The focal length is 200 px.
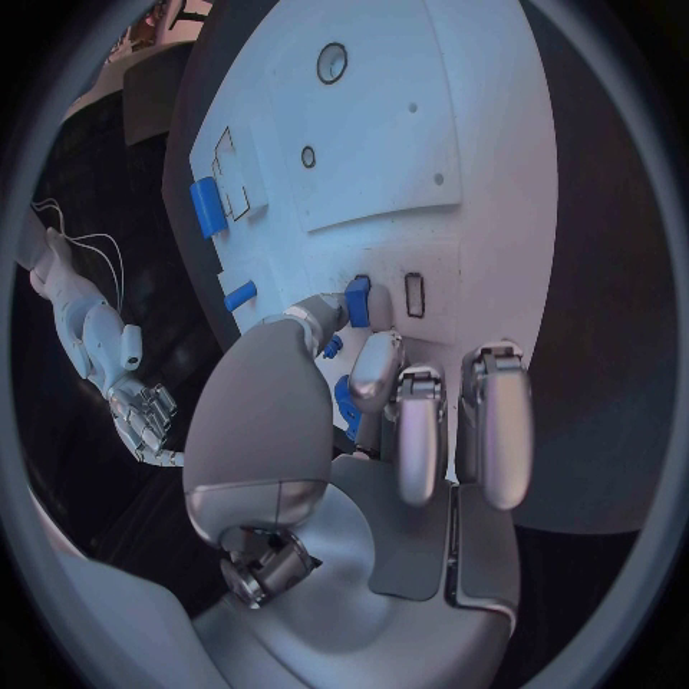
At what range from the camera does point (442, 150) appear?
0.230 feet

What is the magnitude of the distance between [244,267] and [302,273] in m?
0.093

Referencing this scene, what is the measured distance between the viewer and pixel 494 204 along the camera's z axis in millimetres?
72

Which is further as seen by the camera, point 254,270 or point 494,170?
point 254,270

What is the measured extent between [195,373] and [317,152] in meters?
1.318

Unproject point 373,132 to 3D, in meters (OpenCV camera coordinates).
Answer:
(0.014, -0.094, 0.082)

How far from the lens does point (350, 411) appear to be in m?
0.209

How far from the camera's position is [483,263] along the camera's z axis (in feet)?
0.293

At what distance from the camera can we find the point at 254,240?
0.194 meters

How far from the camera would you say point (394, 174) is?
0.088 metres

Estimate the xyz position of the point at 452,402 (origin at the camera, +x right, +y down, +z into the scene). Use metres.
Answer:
(0.085, 0.036, 0.143)

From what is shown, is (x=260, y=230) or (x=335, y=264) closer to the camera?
(x=335, y=264)

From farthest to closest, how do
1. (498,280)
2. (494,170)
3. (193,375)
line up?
(193,375) > (498,280) > (494,170)

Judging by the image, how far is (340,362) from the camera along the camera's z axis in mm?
207

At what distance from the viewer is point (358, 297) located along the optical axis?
12.4 centimetres

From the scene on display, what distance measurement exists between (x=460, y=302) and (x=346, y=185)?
0.091 m

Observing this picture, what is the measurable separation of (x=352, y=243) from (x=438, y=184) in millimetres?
67

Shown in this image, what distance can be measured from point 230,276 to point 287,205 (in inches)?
6.04

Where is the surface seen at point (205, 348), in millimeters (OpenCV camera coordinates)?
(-877, 8, 1024)

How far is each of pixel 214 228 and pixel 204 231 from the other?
15mm

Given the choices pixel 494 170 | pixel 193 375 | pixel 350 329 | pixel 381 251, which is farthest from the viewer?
pixel 193 375

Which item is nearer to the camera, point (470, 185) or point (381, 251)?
point (470, 185)

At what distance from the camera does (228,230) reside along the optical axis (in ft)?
0.707
